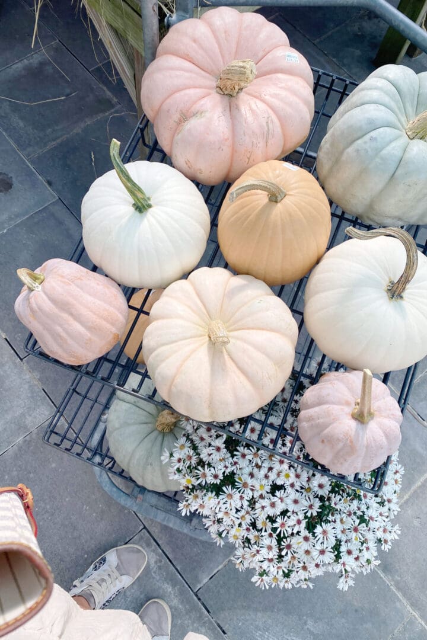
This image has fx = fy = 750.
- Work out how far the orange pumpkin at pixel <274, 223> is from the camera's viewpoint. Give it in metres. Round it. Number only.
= 1.2
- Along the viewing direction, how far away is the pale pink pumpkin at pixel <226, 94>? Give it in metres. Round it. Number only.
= 1.3
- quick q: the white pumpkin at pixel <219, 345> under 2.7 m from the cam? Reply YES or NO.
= YES.
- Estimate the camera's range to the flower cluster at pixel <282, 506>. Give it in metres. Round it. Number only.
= 1.3
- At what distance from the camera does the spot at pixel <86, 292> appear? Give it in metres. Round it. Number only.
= 1.2
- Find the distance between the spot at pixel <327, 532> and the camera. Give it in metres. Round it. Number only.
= 1.3
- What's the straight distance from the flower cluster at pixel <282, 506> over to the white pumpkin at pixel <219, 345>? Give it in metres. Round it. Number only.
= 0.3
